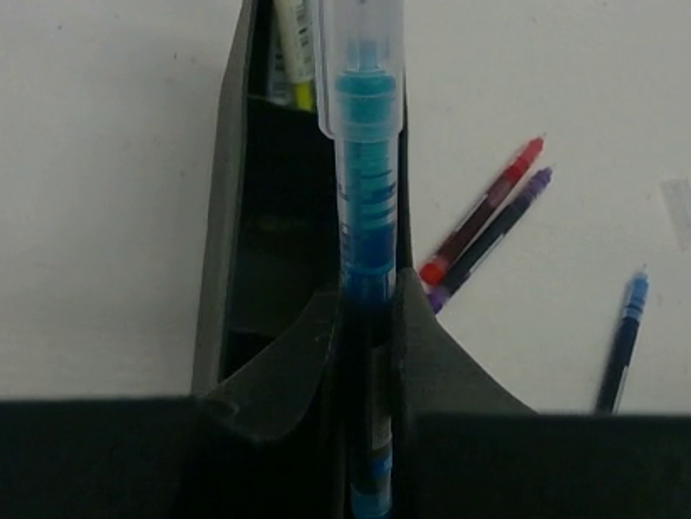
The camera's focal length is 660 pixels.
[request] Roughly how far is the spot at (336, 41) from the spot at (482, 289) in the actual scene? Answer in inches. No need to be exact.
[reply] 9 inches
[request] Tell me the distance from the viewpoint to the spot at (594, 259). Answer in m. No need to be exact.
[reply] 0.34 metres
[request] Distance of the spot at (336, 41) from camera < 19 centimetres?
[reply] Yep
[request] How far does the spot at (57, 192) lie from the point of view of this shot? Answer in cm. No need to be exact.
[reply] 26 centimetres
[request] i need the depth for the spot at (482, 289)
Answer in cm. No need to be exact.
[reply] 31 centimetres
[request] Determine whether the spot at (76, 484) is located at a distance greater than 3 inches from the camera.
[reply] Nope
